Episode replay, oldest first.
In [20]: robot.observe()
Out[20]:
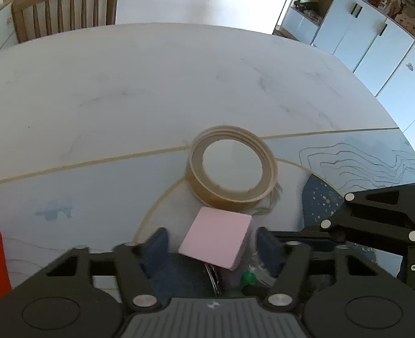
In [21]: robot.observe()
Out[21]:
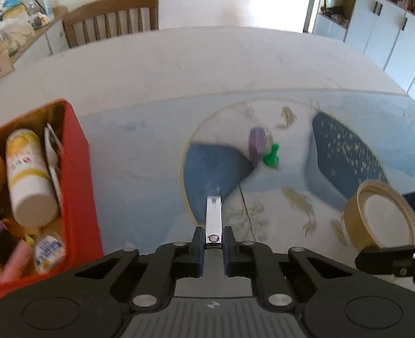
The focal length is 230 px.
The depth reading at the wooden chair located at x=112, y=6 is 78.3cm.
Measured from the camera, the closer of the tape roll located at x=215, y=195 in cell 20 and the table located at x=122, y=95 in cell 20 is the tape roll.
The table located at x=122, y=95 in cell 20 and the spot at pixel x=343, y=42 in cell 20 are 239.6cm apart.
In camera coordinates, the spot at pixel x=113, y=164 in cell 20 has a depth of 19.0cm.
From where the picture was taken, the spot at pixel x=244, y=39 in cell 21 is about 43.5cm away.
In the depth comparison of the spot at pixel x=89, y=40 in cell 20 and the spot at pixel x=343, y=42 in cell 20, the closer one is the spot at pixel x=89, y=40 in cell 20.
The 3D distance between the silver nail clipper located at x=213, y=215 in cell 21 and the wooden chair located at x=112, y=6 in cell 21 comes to 107.6cm.
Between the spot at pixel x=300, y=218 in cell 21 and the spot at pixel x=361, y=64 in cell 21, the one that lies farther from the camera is the spot at pixel x=361, y=64 in cell 21.
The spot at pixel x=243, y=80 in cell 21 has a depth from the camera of 32.8cm.
